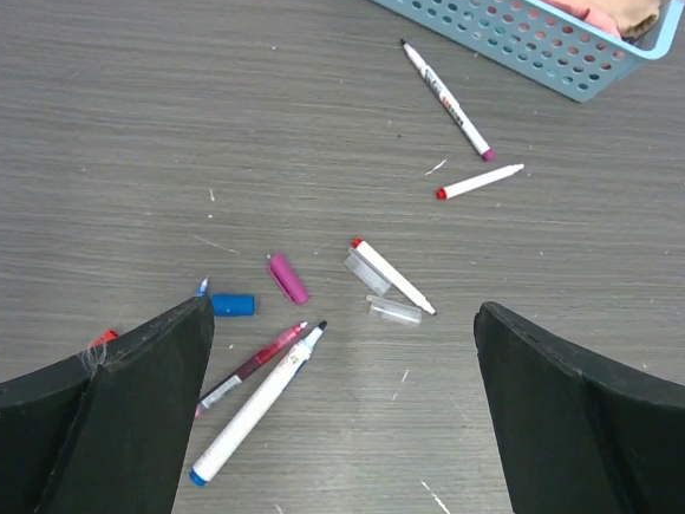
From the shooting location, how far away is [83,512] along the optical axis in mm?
80

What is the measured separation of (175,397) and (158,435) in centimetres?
1.2

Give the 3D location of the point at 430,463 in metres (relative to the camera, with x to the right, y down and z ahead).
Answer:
(0.064, 0.151, 0.338)

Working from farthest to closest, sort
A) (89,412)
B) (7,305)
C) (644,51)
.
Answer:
(644,51) > (7,305) > (89,412)

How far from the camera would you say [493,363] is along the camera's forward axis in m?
0.131

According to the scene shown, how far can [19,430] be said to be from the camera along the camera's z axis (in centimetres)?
6.2

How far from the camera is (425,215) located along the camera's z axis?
0.380m

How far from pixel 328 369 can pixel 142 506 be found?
24.9 cm

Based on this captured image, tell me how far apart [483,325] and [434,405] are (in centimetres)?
22.8

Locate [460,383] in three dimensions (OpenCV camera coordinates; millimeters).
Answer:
(90, 96, 353)

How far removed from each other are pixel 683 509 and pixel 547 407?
3.5 cm

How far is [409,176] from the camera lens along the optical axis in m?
0.386

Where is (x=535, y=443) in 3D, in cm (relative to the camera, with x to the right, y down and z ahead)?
(4.3, 4.1, 10.2)

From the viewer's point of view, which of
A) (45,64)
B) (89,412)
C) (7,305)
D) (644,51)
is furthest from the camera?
(45,64)

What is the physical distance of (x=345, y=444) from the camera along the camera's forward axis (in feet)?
1.097

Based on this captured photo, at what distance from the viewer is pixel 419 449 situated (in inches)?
13.34

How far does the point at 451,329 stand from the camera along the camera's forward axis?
361 millimetres

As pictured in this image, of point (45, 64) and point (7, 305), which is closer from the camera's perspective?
point (7, 305)

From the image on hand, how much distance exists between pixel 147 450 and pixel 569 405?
0.088m

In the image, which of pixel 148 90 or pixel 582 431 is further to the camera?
pixel 148 90

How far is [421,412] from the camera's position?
13.58 inches

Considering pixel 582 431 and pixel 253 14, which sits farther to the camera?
pixel 253 14
